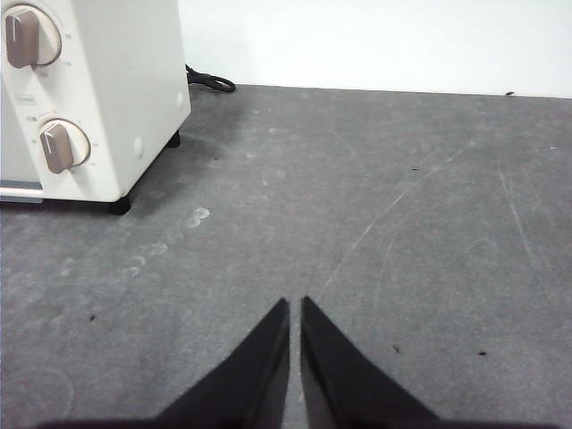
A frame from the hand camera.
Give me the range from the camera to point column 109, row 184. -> 316 mm.
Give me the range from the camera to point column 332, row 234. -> 341 mm.
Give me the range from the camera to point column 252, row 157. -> 458 mm.
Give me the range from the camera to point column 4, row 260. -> 303 mm.
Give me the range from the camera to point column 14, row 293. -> 277 mm.
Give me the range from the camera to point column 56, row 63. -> 265 mm.
